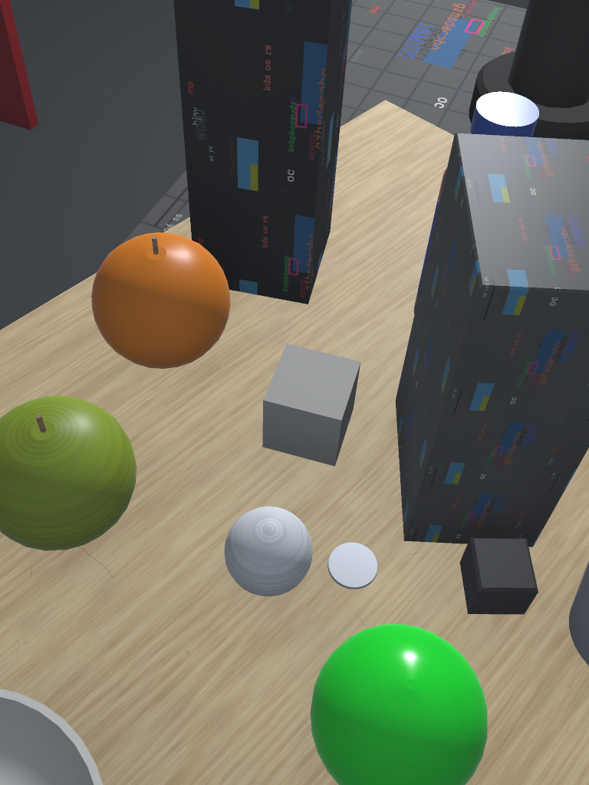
I'd like to know the distance between the coin near [353, 565] and the cube near [498, 576].

I get 2.6 inches.

What is the depth value of the spot at pixel [353, 249]?

Around 20.7 inches.

I want to know how far the spot at pixel [206, 322] is from the camera.

Maybe 16.4 inches.

Range to the coin near [353, 565]?

14.9 inches from the camera.

Which would the camera see as farther away: the cube near [498, 576] or the ball near [399, 710]?

The cube lies farther out.

How much more depth does the spot at pixel [490, 720] have than the spot at pixel [544, 215]?

2.2 inches more distance.

